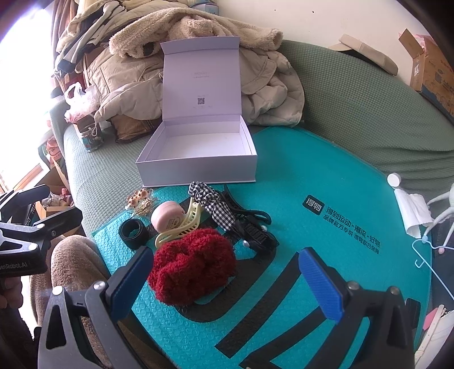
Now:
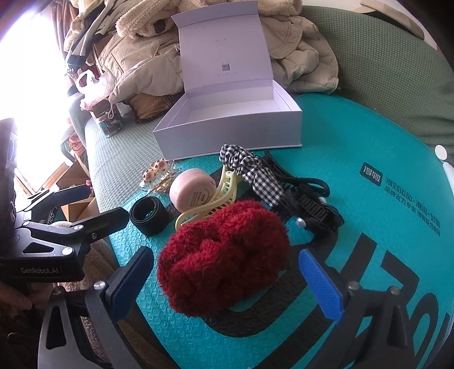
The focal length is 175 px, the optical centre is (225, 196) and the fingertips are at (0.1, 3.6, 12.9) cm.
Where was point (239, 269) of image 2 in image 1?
[201, 274]
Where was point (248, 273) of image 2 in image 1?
[208, 277]
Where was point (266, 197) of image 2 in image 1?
[222, 224]
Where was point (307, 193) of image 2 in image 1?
[252, 222]
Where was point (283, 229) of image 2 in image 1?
[230, 248]
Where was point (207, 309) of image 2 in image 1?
[182, 299]
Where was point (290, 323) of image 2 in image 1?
[239, 314]
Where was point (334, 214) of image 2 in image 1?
[271, 239]
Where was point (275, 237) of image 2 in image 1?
[225, 253]
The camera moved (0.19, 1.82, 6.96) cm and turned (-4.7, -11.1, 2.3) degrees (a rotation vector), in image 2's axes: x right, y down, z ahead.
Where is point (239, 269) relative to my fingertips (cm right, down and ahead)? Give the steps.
In image 1: (201, 274)
Lens distortion: too large to triangulate
Depth by eye ≈ 11.6 cm
Right of the camera ≈ 1.0 cm
Down from the camera ≈ 5.2 cm
From the fingertips = (right, down, depth) − fingertips = (1.0, 5.2, 11.6) − (0.1, 3.6, 12.9) = (0.9, 1.6, -1.3) cm
Between the fingers? maybe
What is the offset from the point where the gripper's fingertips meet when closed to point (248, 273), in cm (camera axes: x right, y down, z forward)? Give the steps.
In image 1: (208, 277)
Lens distortion: too large to triangulate
Depth by eye ≈ 11.8 cm
Right of the camera ≈ 1.7 cm
Down from the camera ≈ 5.6 cm
From the fingertips = (right, down, depth) − fingertips = (1.7, 5.6, 11.8) − (0.1, 3.6, 12.9) = (1.6, 2.0, -1.1) cm
Between the fingers? maybe
